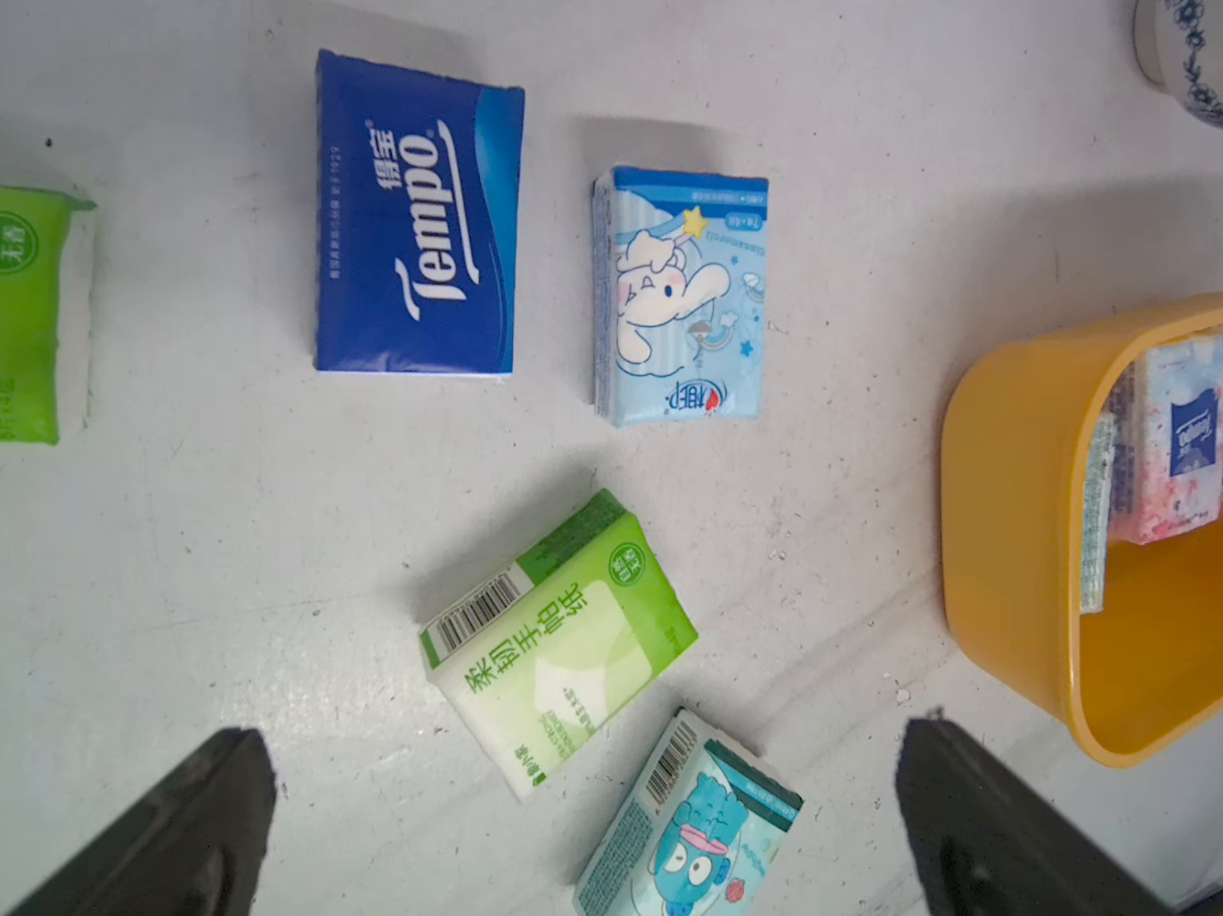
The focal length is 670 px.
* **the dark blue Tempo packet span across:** 5.0 centimetres
